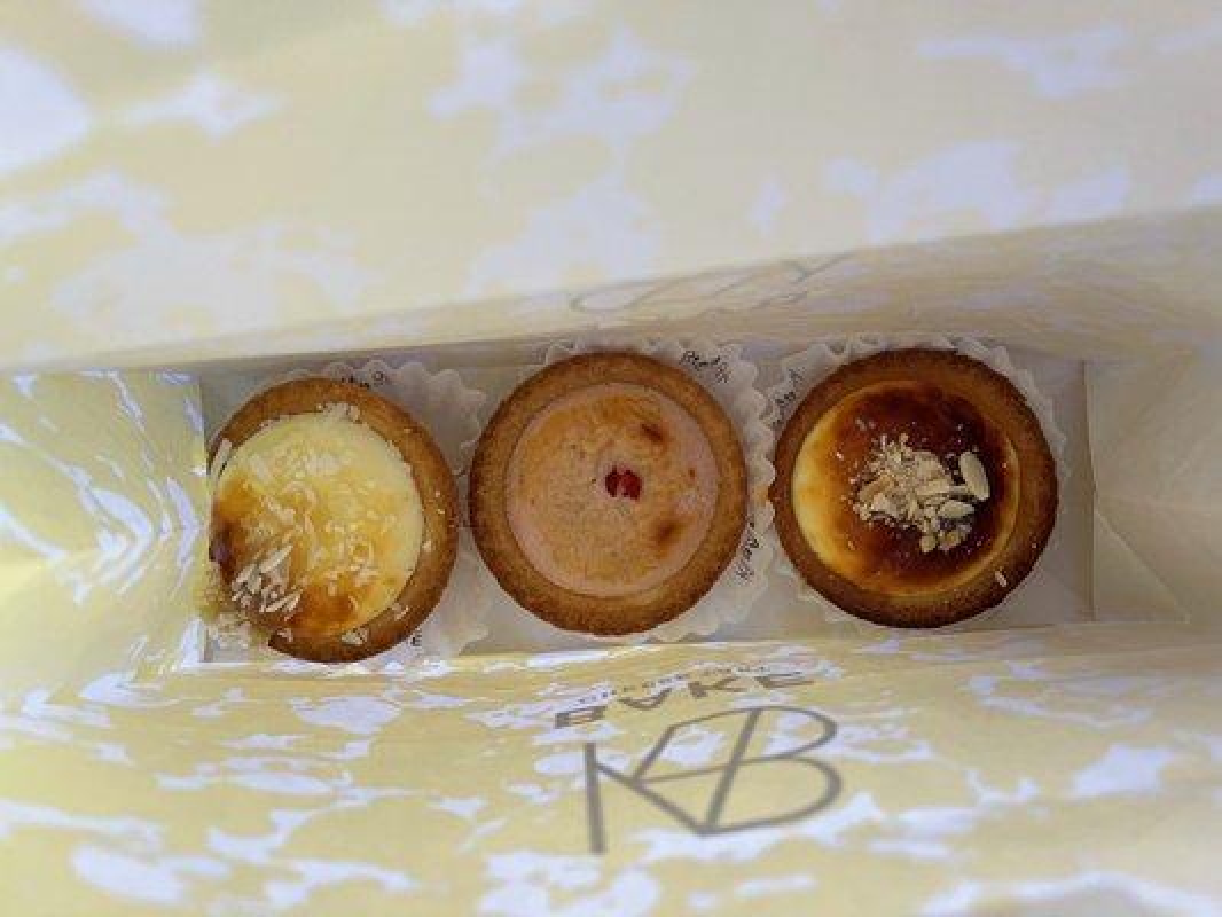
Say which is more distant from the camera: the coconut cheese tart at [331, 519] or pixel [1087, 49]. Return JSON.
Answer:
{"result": "coconut cheese tart at [331, 519]"}
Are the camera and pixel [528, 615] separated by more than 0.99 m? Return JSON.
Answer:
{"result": false}
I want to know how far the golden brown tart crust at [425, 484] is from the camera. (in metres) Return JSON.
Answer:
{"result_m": 0.469}
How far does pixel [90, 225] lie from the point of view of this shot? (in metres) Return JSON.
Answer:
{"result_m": 0.343}
